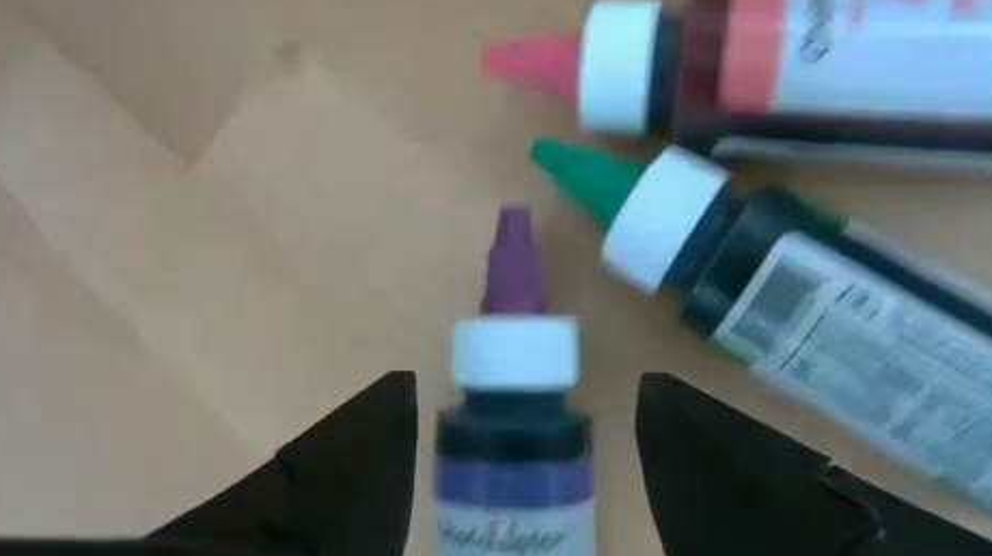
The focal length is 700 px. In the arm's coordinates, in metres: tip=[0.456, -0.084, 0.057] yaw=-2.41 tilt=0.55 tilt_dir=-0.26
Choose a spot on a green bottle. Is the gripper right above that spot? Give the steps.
Green bottle: pixel (865, 350)
Where the gripper would land: (559, 394)
Gap right in the picture ≈ 0.053 m
Gap up in the picture ≈ 0.009 m
Picture right, in the arm's axes = (cos(yaw), sin(yaw)) = (cos(-2.41), sin(-2.41)) = (-0.744, -0.668)
Picture up, in the arm's axes = (-sin(yaw), cos(yaw)) = (0.668, -0.744)
Move = gap right × picture right + gap up × picture up = 0.053 × (-0.744, -0.668) + 0.009 × (0.668, -0.744) = (-0.033, -0.042) m
Target = tip + move = (0.456, -0.084) + (-0.033, -0.042) = (0.423, -0.126) m
Length of the move = √((-0.033)² + (-0.042)²) = 0.053 m
Lined up (within 0.02 m)? 0.053 ≥ 0.02, so no
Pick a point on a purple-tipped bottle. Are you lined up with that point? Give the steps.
Purple-tipped bottle: pixel (514, 453)
Where the gripper would land: (559, 394)
Gap right in the picture ≈ -0.008 m
Gap up in the picture ≈ -0.010 m
Picture right, in the arm's axes = (cos(yaw), sin(yaw)) = (cos(-2.41), sin(-2.41)) = (-0.744, -0.668)
Picture up, in the arm's axes = (-sin(yaw), cos(yaw)) = (0.668, -0.744)
Move = gap right × picture right + gap up × picture up = -0.008 × (-0.744, -0.668) + (-0.010) × (0.668, -0.744) = (-0.001, 0.013) m
Target = tip + move = (0.456, -0.084) + (-0.001, 0.013) = (0.455, -0.071) m
Length of the move = √((-0.001)² + 0.013²) = 0.013 m
Lined up (within 0.02 m)? 0.013 < 0.02, so yes
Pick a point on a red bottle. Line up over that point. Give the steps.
Red bottle: pixel (887, 70)
Where the gripper would land: (559, 394)
Gap right in the picture ≈ 0.061 m
Gap up in the picture ≈ 0.058 m
Picture right, in the arm's axes = (cos(yaw), sin(yaw)) = (cos(-2.41), sin(-2.41)) = (-0.744, -0.668)
Picture up, in the arm's axes = (-sin(yaw), cos(yaw)) = (0.668, -0.744)
Move = gap right × picture right + gap up × picture up = 0.061 × (-0.744, -0.668) + 0.058 × (0.668, -0.744) = (-0.007, -0.084) m
Target = tip + move = (0.456, -0.084) + (-0.007, -0.084) = (0.449, -0.168) m
Length of the move = √((-0.007)² + (-0.084)²) = 0.084 m
Lined up before the move (within 0.02 m)? 0.084 ≥ 0.02, so no
